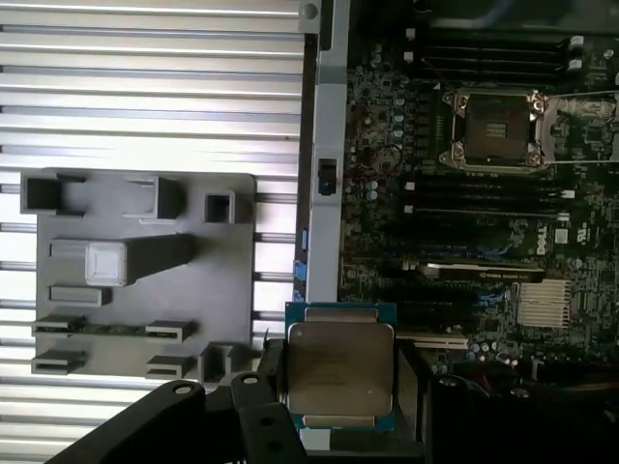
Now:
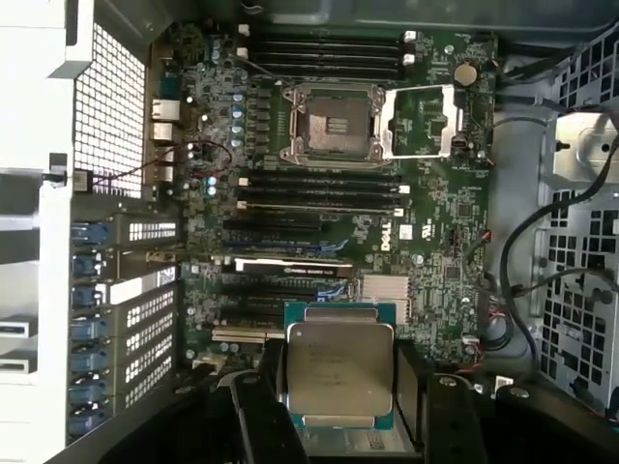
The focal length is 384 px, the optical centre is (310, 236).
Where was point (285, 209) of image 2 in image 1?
[443, 213]
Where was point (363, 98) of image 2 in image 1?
[522, 103]
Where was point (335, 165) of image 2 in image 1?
[492, 170]
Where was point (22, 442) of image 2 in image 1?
hidden
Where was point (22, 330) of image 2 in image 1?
[174, 336]
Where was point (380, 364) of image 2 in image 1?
moved
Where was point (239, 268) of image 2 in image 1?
[431, 273]
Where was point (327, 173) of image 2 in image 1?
[485, 177]
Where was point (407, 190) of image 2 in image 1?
[572, 195]
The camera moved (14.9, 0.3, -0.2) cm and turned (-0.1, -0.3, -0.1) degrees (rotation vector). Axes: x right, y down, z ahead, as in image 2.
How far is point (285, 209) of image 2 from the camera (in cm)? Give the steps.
Same point in image 1: (443, 213)
Lens distortion: small
Corrected for the turn = (443, 213) rotated by (0.1, 0.3, 0.1) degrees = (445, 213)
Disparity in x = 445 − 285 = 160 px
Pixels from centre = 445 − 310 = 135 px
Depth = (focal length × move right − pixels from centre × move ahead) ÷ disparity = (384 × 14.9 − 135 × (-0.2)) ÷ 160 = (5721.6 − (-27)) ÷ 160 = 5748.6 ÷ 160 = 35.9 cm
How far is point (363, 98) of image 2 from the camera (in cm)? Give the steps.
Same point in image 1: (522, 103)
Lens distortion: small
Corrected for the turn = (522, 103) rotated by (0.1, 0.3, 0.1) degrees = (525, 102)
Disparity in x = 525 − 363 = 162 px
Pixels from centre = 525 − 310 = 215 px
Depth = (focal length × move right − pixels from centre × move ahead) ÷ disparity = (384 × 14.9 − 215 × (-0.2)) ÷ 162 = (5721.6 − (-43)) ÷ 162 = 5764.6 ÷ 162 = 35.6 cm
